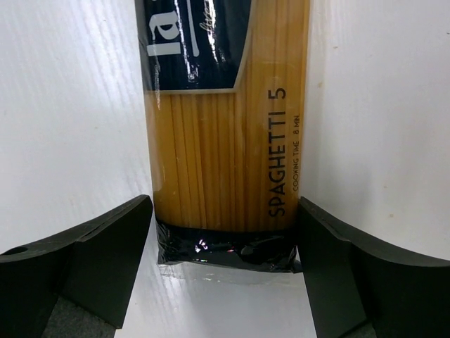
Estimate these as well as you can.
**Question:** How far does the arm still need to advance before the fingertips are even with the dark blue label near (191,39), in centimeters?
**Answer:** 2.0

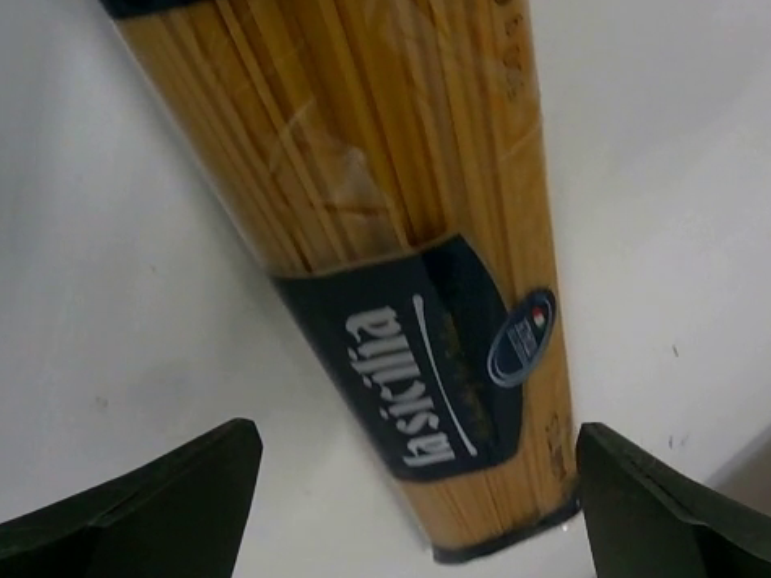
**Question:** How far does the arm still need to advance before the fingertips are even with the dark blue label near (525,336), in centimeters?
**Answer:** 3.8

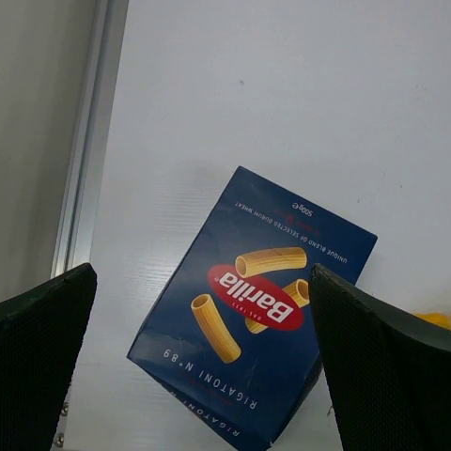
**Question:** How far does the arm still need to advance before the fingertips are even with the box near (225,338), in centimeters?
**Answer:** 4.1

